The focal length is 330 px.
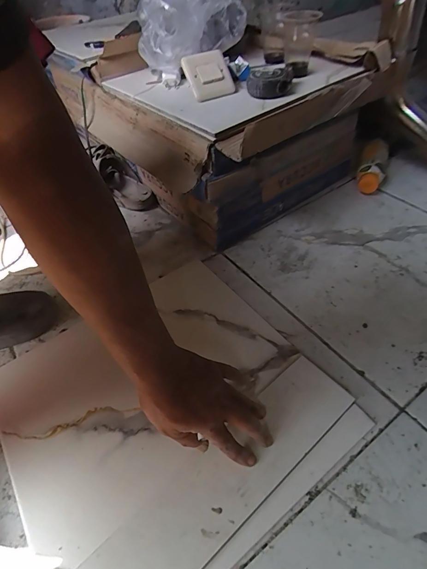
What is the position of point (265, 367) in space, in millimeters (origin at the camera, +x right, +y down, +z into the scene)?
(75, 120, 482)

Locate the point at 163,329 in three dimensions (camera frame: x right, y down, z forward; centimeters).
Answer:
(-5.3, 4.8, 35.0)

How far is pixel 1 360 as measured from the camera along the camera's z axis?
21.10 inches

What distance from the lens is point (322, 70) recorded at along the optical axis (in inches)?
25.01

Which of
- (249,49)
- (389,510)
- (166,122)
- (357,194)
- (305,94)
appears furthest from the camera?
(249,49)

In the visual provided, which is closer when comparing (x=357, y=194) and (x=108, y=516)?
(x=108, y=516)

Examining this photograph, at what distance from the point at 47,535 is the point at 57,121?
1.388ft

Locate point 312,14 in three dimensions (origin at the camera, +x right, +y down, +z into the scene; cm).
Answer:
(18.2, -49.4, 60.9)

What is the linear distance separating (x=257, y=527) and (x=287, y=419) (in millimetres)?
119

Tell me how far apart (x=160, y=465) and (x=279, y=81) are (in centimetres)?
61.7

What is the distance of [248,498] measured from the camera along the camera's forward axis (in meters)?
0.367

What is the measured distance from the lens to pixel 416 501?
0.365 m

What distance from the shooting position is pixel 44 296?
22.90 inches

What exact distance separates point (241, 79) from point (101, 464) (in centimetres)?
69.1

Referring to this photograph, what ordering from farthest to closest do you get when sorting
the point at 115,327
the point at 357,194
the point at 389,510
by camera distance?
the point at 357,194
the point at 389,510
the point at 115,327

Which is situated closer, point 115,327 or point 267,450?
point 115,327

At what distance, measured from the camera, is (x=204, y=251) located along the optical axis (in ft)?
2.222

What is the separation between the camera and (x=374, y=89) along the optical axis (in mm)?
557

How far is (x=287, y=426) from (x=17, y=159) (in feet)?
1.297

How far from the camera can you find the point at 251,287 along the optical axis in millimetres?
602

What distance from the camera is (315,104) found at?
0.539 meters

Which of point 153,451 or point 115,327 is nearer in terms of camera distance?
point 115,327

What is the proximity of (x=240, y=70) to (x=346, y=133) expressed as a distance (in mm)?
247
